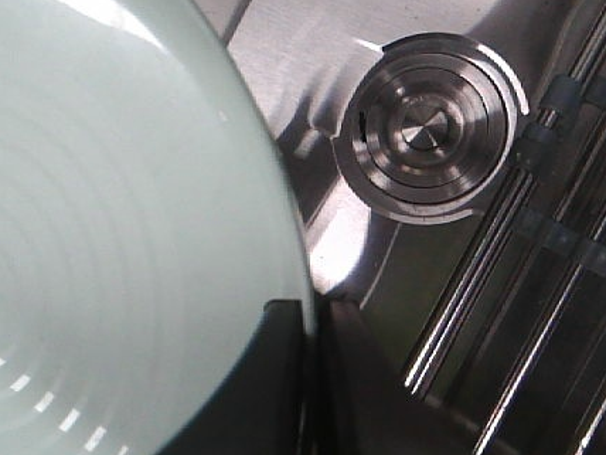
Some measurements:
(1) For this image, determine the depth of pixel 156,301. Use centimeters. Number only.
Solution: 14.8
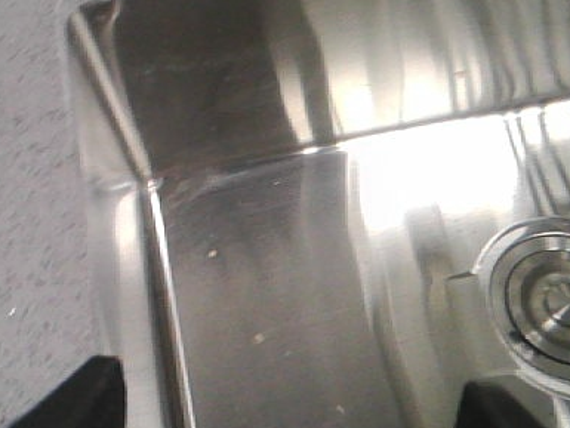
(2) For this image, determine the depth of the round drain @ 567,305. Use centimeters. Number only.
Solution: 55.1
